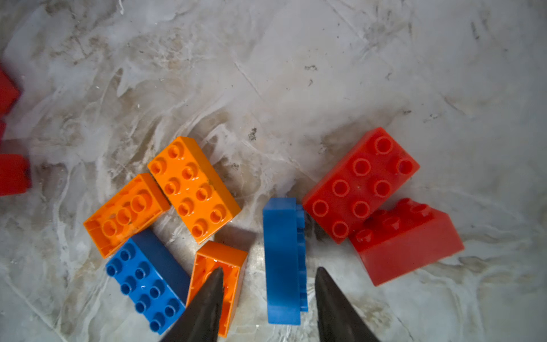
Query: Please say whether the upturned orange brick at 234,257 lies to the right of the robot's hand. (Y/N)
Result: N
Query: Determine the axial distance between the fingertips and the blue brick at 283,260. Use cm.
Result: The blue brick at 283,260: 1.5 cm.
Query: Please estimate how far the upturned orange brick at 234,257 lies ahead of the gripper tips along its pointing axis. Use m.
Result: Around 0.029 m to go.
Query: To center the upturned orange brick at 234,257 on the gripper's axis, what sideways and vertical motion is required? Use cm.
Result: The gripper should go 2.3 cm to the left and 2.1 cm down.
